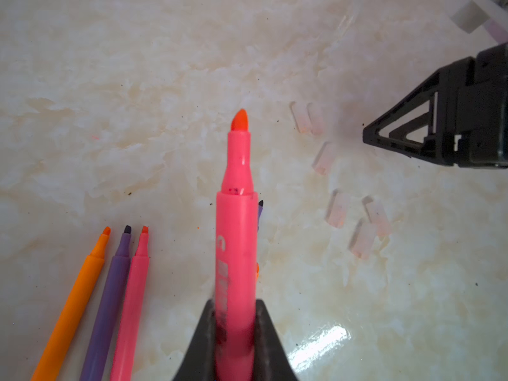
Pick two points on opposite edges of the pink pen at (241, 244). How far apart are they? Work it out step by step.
Real size ≈ 1.4 cm
Opposite edges: (215, 244), (256, 245)
Size in pixels = √((256 − 215)² + (245 − 244)²) = 41 px
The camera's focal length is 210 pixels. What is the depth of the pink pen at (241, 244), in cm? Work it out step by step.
Distance = focal length × real size ÷ size in pixels = 210 × 1.4 ÷ 41 = 7.2 cm
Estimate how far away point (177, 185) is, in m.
0.227
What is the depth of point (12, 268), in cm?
18.5
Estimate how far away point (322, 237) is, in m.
0.232
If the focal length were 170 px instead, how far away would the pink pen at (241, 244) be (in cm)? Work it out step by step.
Distance = focal length × real size ÷ size in pixels = 170 × 1.4 ÷ 41 = 5.8 cm
